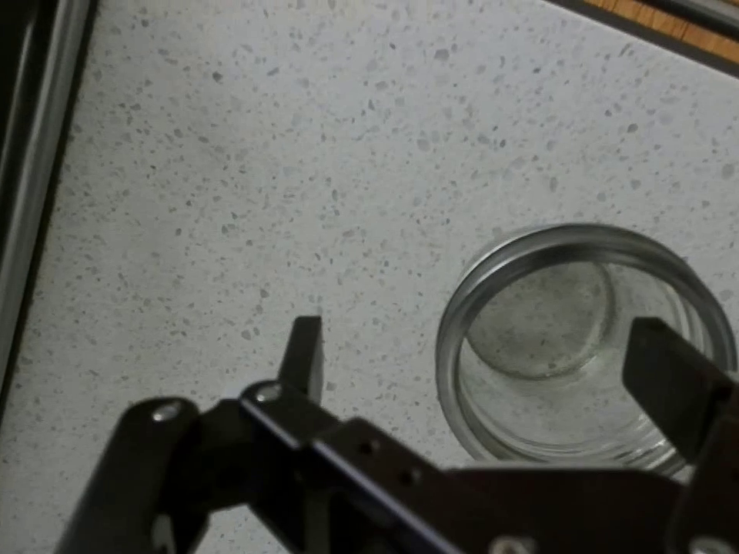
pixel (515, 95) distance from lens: 21.8 centimeters
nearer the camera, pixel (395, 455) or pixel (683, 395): pixel (395, 455)
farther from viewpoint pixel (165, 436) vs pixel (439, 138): pixel (439, 138)
